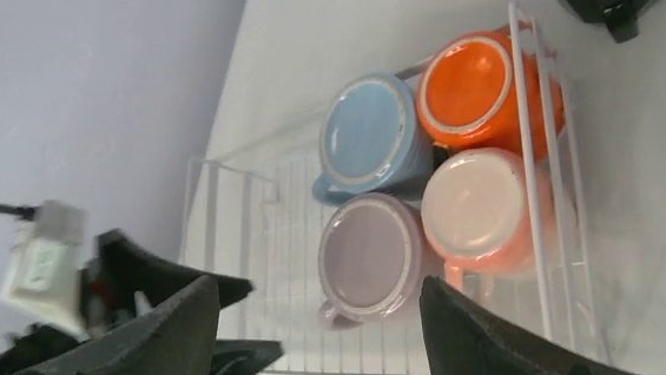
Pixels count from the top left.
Work out how far left or right the light blue mug is from the claw.
Answer:
The arm's lateral step to align the jaws with the light blue mug is 0.041 metres to the right.
If we only count the gripper's forward direction, how far is the orange cup seen at (466, 98) from the fingertips?
Answer:
The forward offset of the orange cup seen at (466, 98) from the gripper's fingertips along the gripper's pointing direction is 0.193 metres.
The orange cup seen at (466, 98), relative to the gripper: left side or right side?
Answer:
The side of the gripper that the orange cup seen at (466, 98) is on is the right.
From the tips of the fingers, how far forward along the approach axis is the light blue mug?
Answer:
Counting only the direction the gripper points, the light blue mug is ahead of the jaw tips by 0.202 metres.
